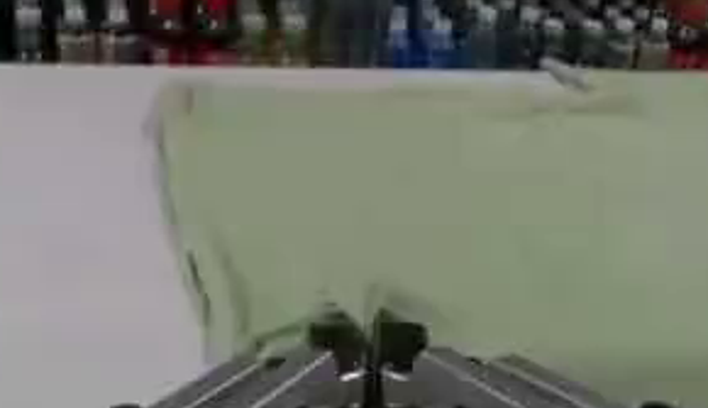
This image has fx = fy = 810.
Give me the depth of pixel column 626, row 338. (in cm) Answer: 38 centimetres
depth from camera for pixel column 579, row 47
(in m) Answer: 1.48 metres
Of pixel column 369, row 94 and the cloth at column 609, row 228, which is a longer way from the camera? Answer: pixel column 369, row 94
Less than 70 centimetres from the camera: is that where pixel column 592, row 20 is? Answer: no
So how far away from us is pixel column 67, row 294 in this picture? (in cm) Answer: 37 centimetres
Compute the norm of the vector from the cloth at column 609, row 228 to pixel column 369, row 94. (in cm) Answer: 20 centimetres
